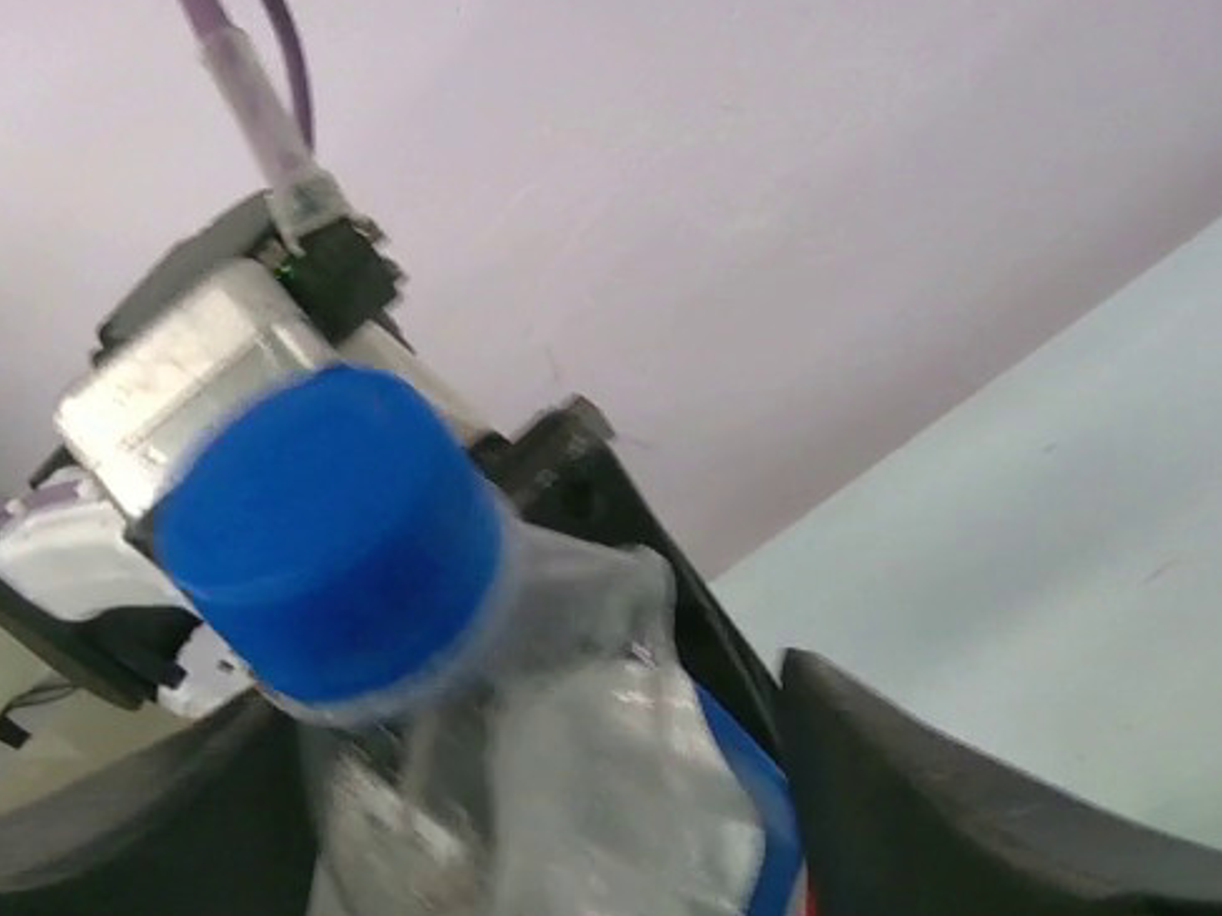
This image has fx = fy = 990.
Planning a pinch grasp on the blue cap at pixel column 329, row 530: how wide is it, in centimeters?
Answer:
2.9
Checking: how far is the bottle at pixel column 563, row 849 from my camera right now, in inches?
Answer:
4.9
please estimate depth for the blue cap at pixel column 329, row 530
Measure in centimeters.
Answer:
9.0
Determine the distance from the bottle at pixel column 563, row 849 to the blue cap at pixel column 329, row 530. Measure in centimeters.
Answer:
5.6
